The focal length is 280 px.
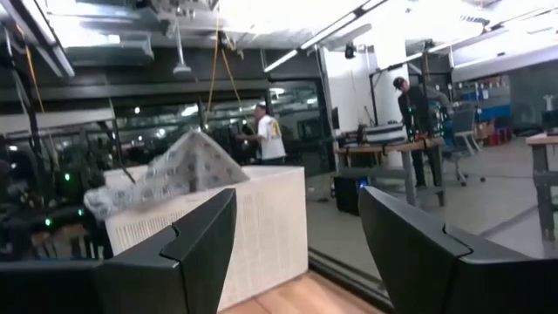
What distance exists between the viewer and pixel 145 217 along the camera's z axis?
0.42 m

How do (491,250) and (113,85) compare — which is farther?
(113,85)

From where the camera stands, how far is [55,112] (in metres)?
4.12

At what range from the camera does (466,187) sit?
3.88m

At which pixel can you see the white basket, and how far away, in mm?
(271, 223), 536 mm

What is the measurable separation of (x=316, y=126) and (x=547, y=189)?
352.2 centimetres

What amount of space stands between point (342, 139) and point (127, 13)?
310.4cm

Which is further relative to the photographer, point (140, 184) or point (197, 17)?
point (197, 17)

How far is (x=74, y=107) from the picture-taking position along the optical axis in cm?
419.1

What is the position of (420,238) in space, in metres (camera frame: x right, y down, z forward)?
(0.035, 0.020, 0.069)

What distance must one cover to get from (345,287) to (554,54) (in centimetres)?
606.6

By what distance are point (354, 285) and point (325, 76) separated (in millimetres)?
4984

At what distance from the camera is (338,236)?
299.8 centimetres

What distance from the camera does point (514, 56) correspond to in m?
4.72

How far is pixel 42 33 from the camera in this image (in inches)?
109.47

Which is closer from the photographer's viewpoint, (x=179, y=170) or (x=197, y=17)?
(x=179, y=170)

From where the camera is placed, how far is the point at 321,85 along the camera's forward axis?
531.1 cm

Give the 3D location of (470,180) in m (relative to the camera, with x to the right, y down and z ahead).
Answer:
(2.867, 0.357, 4.173)
